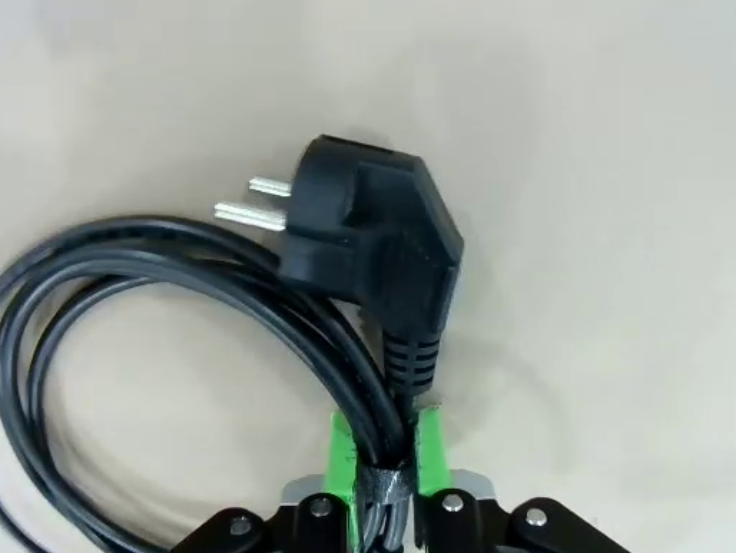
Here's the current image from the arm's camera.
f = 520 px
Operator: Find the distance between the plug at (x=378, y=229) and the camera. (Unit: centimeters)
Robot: 10.9 cm from the camera.
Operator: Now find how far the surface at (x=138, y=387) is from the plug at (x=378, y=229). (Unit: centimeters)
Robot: The distance is about 9.6 cm.
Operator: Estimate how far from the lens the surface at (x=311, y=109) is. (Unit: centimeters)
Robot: Estimated at 12.5 cm.
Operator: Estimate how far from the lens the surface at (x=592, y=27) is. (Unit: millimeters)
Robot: Roughly 116 mm.
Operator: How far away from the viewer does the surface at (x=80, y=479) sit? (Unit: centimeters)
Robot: Its depth is about 16.4 cm.
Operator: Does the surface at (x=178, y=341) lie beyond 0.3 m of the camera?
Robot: no
